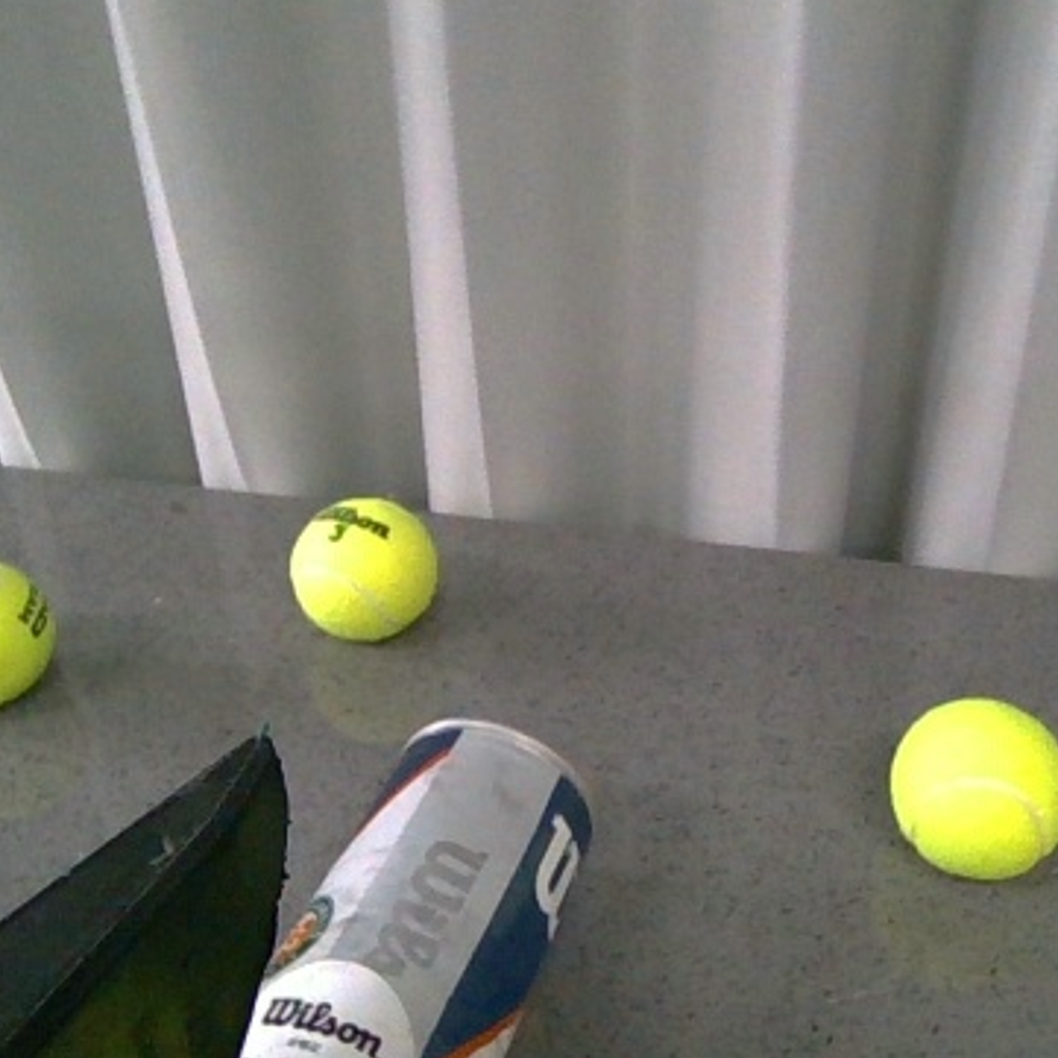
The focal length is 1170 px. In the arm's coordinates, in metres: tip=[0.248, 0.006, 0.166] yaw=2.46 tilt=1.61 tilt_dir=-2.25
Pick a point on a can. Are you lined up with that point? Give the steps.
Can: at (394, 997)
Spot straight below the gripper: below the picture
Offset right in the picture ≈ -0.084 m
Offset up in the picture ≈ 0.142 m
Picture right, in the arm's axes = (cos(yaw), sin(yaw)) = (cos(2.46), sin(2.46)) = (-0.777, 0.630)
Picture up, in the arm's axes = (-sin(yaw), cos(yaw)) = (-0.630, -0.777)
Move = offset right × picture right + offset up × picture up = -0.084 × (-0.777, 0.630) + 0.142 × (-0.630, -0.777) = (-0.024, -0.163) m
Target = tip + move = (0.248, 0.006) + (-0.024, -0.163) = (0.224, -0.157) m
Length of the move = √((-0.024)² + (-0.163)²) = 0.165 m
Lined up (within 0.02 m)? 0.165 ≥ 0.02, so no
